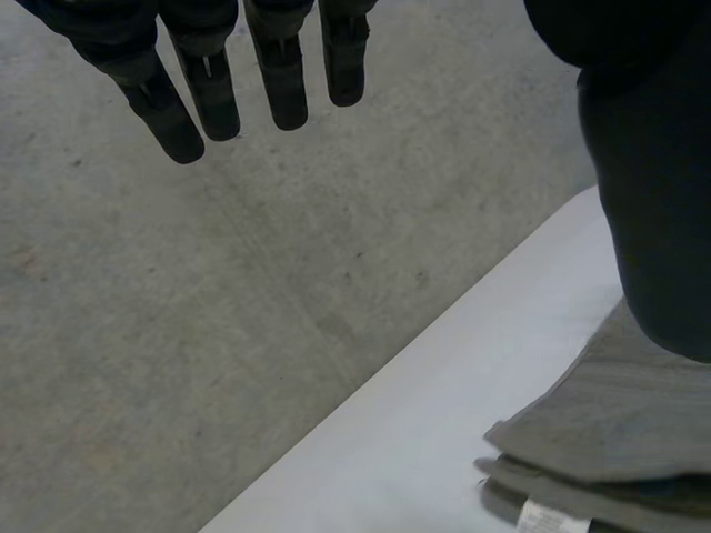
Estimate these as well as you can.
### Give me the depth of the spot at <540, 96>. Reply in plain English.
That's 95 cm.

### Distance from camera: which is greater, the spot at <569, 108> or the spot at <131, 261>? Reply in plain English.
That would be the spot at <569, 108>.

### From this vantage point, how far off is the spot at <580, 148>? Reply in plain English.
I'd estimate 97 cm.

